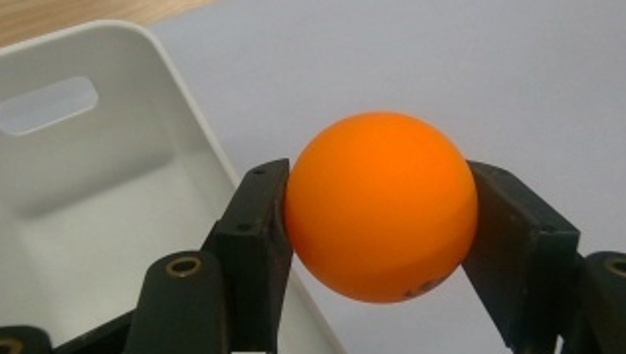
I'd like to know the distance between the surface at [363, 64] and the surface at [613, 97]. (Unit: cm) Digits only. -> 19.3
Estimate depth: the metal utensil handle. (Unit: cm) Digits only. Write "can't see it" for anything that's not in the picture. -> can't see it
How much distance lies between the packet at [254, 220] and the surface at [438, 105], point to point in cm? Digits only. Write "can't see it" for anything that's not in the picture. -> can't see it
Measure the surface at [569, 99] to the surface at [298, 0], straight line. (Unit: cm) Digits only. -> 21.5
